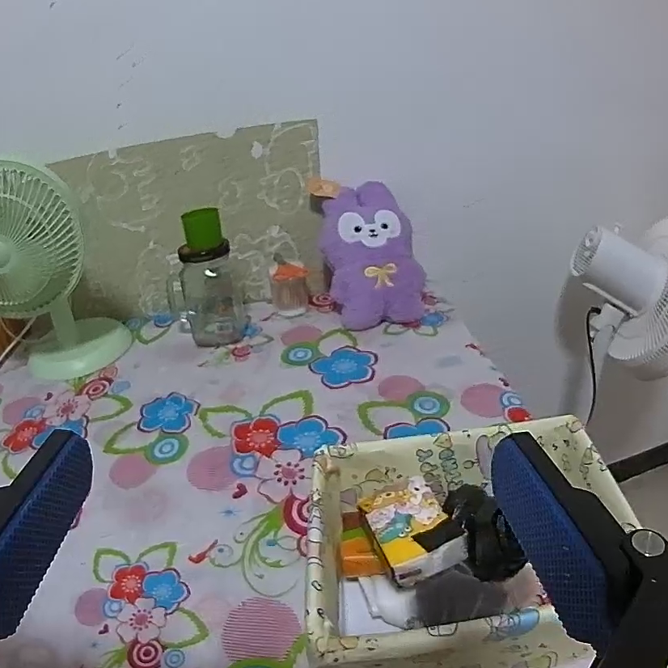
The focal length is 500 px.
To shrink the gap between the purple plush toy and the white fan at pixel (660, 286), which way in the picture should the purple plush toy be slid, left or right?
Right.
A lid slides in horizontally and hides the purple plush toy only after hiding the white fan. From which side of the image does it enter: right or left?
Right.
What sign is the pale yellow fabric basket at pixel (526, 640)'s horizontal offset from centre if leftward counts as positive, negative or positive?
Negative.
